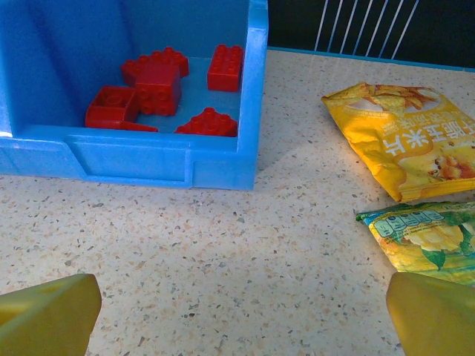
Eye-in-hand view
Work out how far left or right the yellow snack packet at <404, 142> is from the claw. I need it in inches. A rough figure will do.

Right: 5 in.

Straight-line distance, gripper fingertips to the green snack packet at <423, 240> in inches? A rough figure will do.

5 in.

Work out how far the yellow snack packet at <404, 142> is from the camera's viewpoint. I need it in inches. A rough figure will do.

9 in.

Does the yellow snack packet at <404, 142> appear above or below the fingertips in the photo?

Above.

